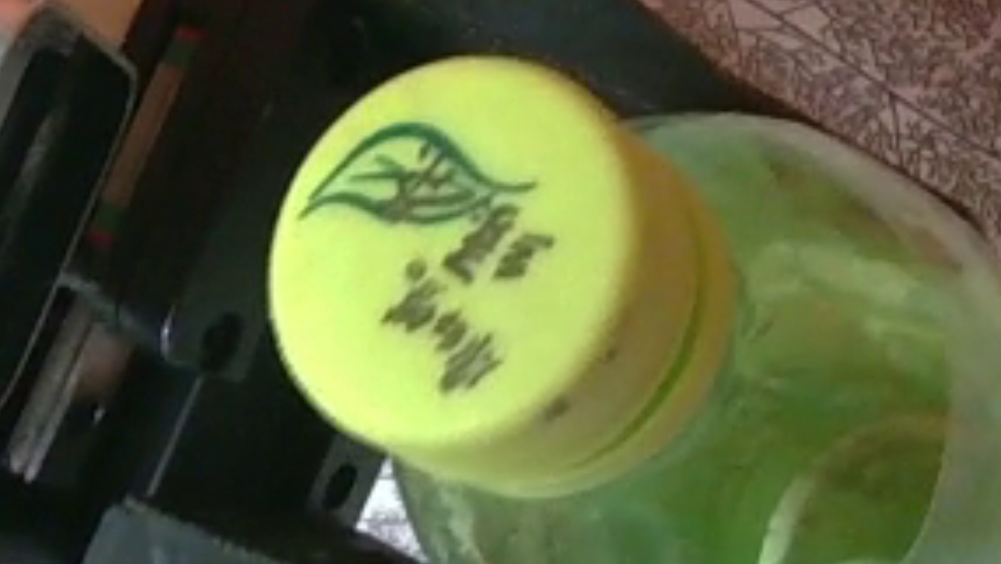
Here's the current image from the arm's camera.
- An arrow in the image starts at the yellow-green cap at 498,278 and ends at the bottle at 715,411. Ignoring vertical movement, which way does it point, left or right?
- right
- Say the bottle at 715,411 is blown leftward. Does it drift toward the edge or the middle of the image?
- the middle
